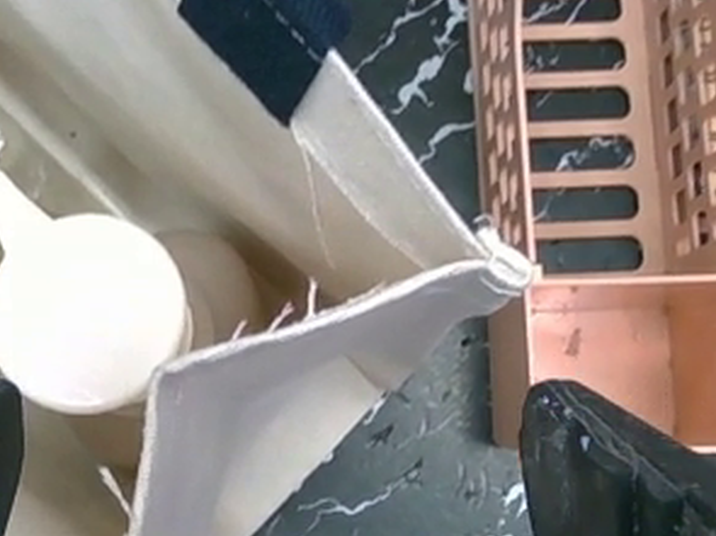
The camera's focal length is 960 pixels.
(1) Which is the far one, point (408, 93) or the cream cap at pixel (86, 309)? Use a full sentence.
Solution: Of point (408, 93) and the cream cap at pixel (86, 309), the camera is farther from point (408, 93).
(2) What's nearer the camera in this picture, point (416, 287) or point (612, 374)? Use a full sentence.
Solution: Measured from the camera, the closer of point (416, 287) and point (612, 374) is point (416, 287).
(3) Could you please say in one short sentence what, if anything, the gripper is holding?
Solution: The gripper does not appear to be holding anything.
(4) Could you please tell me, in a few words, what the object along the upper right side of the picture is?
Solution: A pinkish plastic storage basket
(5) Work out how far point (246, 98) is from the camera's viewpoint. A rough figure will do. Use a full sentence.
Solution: The camera sees point (246, 98) at a depth of 226 mm.
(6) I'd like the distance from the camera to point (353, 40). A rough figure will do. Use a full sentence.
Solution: The camera is separated from point (353, 40) by 453 mm.
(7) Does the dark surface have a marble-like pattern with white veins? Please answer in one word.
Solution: Yes
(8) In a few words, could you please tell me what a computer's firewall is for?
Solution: Blocking unwanted network traffic
